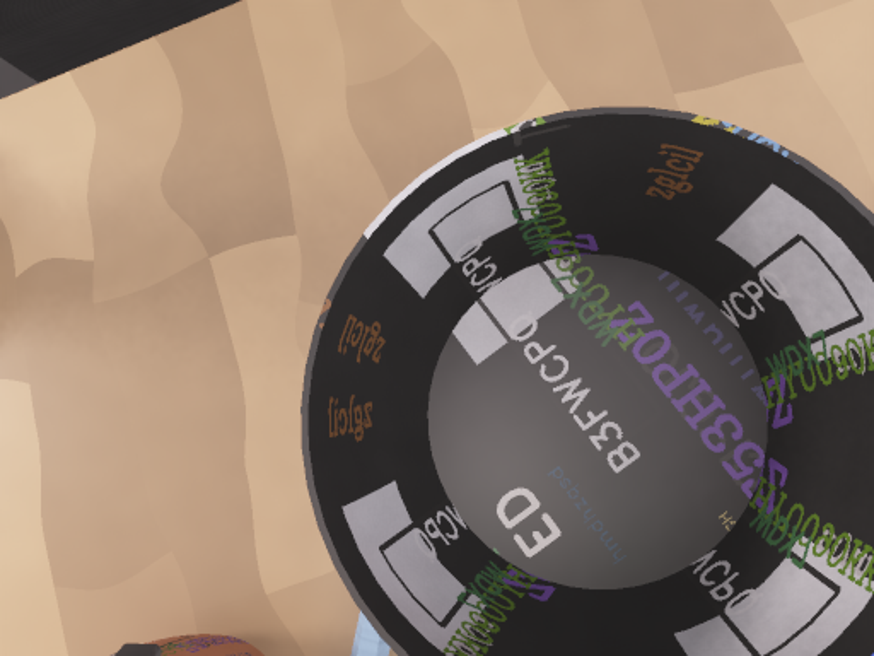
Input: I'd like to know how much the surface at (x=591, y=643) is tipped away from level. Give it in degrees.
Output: 76
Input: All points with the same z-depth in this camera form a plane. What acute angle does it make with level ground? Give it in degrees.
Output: 12
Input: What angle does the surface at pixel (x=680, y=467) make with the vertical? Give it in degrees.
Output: 90
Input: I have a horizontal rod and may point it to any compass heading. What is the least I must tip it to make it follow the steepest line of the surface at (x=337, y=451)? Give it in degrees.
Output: 85
